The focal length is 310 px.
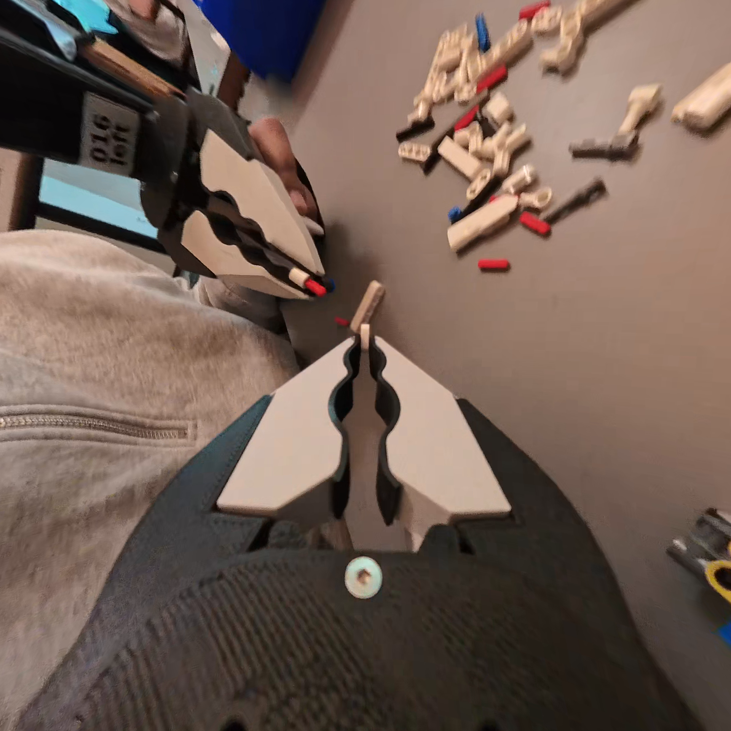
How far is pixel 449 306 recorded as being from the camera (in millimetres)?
177

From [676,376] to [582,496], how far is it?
55 mm

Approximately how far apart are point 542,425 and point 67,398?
0.897ft

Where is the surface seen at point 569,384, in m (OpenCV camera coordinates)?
(0.086, 0.008, 0.130)

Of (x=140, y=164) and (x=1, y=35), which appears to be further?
(x=140, y=164)

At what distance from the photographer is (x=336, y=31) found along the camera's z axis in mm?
308

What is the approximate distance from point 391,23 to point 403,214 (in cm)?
17.1

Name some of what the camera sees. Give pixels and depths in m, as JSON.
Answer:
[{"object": "connector", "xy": [304, 280], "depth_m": 0.141}]

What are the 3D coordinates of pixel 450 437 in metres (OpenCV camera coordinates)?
(0.022, 0.019, 0.081)

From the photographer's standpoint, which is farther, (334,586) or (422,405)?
(422,405)

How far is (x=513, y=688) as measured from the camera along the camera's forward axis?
39 mm

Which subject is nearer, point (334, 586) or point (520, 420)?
point (334, 586)

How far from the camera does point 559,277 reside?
138mm

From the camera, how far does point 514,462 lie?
7.4 cm

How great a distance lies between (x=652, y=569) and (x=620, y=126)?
0.561 ft

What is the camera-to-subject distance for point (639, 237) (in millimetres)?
119

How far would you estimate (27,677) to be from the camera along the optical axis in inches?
5.19

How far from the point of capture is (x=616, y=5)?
0.434ft
